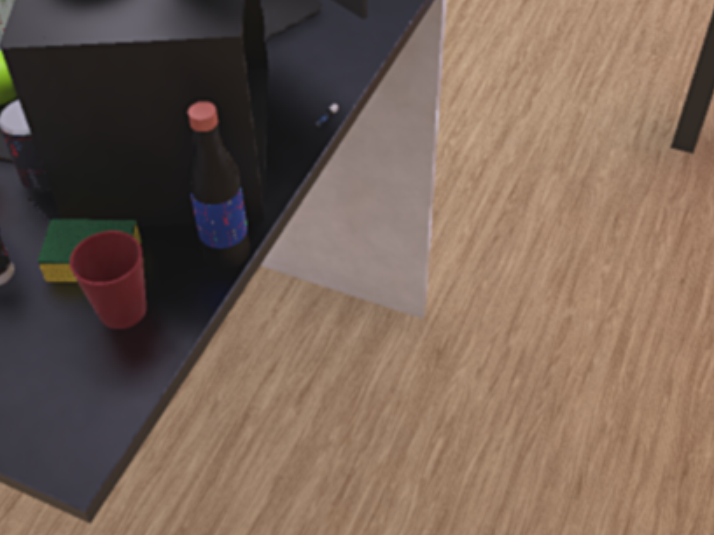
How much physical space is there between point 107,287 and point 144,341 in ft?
0.310

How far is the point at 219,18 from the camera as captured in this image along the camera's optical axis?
3.404 ft

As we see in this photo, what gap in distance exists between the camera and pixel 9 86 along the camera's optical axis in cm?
136.3

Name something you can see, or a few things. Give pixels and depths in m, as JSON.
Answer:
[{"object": "bottle", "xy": [216, 193], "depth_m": 1.078}]

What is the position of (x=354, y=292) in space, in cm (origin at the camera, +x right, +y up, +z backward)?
(-0.7, -6.2, -231.9)

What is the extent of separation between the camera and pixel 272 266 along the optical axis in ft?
7.816

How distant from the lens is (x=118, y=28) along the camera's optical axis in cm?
102.9

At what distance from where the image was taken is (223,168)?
3.501 ft

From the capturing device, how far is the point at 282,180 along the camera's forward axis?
1.282 metres

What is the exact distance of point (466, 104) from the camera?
2.806 meters

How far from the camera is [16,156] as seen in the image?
1227mm

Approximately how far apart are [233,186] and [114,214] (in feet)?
0.698

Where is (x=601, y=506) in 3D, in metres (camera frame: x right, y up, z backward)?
(0.495, -0.486, -1.960)
